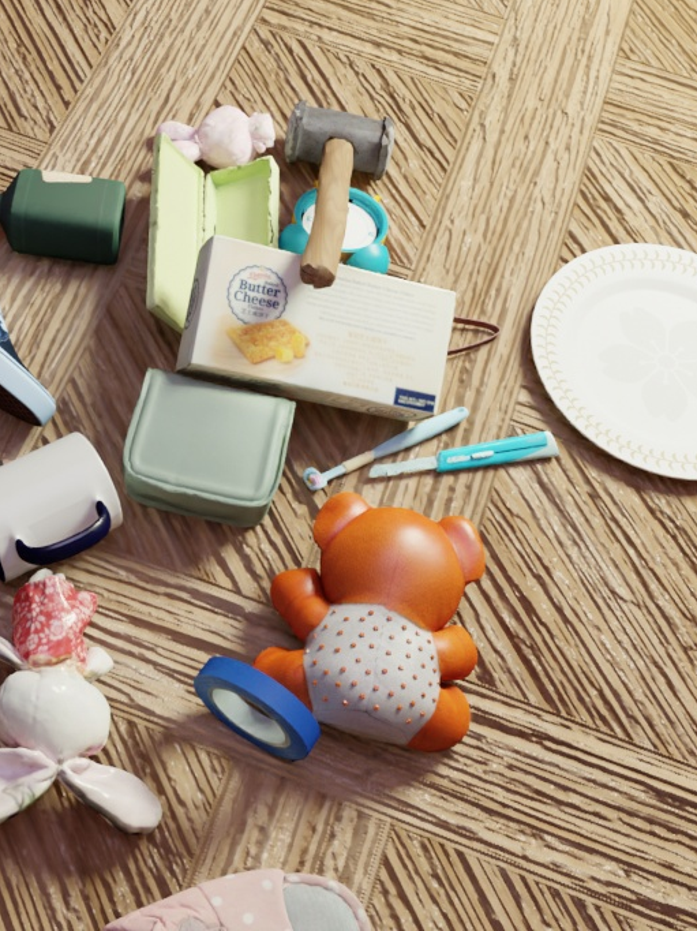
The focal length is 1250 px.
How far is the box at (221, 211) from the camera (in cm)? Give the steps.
Opposite edges: (171, 140), (161, 321)
Actual size ≈ 15.5 cm
Size in pixels = √((171 - 161)² + (321 - 140)²) = 181 px
Distance from the camera = focal length · actual size / size in pixels = 1250 · 15.5 / 181 = 107.0 cm
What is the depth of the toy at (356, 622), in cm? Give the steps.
Opposite edges: (404, 509), (354, 735)
Actual size ≈ 16.9 cm
Size in pixels = √((404 - 354)² + (735 - 509)²) = 231 px
Distance from the camera = focal length · actual size / size in pixels = 1250 · 16.9 / 231 = 91.5 cm
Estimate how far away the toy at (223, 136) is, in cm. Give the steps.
Opposite edges: (155, 130), (276, 137)
Actual size ≈ 11.1 cm
Size in pixels = √((276 - 155)² + (137 - 130)²) = 121 px
Distance from the camera = focal length · actual size / size in pixels = 1250 · 11.1 / 121 = 114.7 cm
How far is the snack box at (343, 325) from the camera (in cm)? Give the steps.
Opposite edges: (190, 298), (448, 360)
Actual size ≈ 21.1 cm
Size in pixels = √((448 - 190)² + (360 - 298)²) = 265 px
Distance from the camera = focal length · actual size / size in pixels = 1250 · 21.1 / 265 = 99.5 cm
